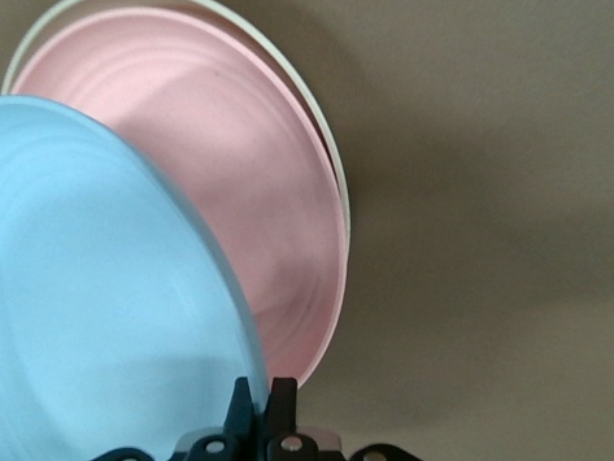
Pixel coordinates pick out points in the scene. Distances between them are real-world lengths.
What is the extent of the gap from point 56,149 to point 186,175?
0.226ft

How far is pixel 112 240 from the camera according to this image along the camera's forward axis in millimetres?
187

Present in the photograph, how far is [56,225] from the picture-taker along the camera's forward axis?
0.195 metres

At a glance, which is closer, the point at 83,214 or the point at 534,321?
the point at 83,214

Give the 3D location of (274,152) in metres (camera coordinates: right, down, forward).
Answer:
(-0.014, -0.034, 0.220)

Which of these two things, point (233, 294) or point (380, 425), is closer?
point (233, 294)

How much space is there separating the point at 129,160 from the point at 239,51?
7.7 cm

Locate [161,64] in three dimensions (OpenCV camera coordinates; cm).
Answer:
(-6.6, -7.5, 22.5)

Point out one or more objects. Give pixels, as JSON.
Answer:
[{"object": "beige plate", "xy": [321, 130]}]

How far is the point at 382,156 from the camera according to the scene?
0.216 metres

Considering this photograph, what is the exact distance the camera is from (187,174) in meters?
0.238

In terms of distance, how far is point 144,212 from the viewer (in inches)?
6.98

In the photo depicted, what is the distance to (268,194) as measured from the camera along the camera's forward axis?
0.227 metres

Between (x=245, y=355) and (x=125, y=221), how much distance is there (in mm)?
73

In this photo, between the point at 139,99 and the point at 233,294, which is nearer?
the point at 233,294

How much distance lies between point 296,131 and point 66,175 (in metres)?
0.092

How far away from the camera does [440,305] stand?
0.232 meters

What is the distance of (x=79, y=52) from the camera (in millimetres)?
236
